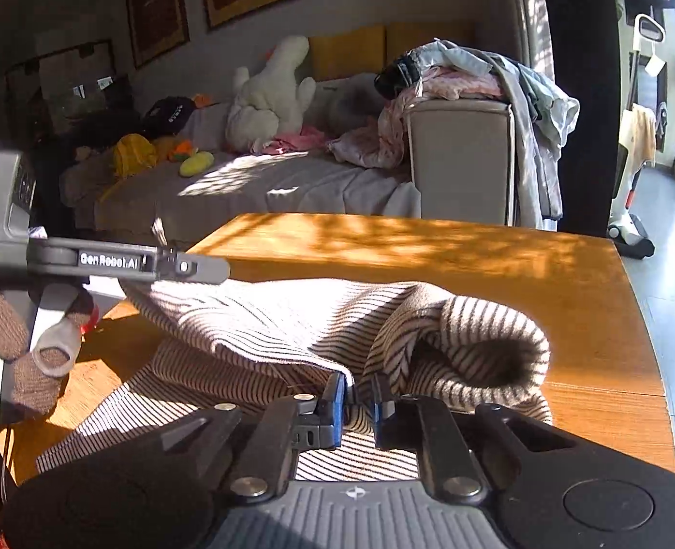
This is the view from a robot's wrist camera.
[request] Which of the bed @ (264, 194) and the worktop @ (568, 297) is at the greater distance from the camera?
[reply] bed
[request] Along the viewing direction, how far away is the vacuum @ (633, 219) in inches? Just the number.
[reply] 52.3
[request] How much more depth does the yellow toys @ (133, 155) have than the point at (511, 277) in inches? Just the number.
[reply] 55.1
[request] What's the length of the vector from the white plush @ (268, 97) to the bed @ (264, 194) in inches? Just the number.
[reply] 27.1
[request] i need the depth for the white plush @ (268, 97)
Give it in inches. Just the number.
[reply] 58.1
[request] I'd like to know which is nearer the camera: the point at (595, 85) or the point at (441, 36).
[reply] point at (595, 85)
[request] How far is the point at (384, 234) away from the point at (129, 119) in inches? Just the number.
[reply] 107.7
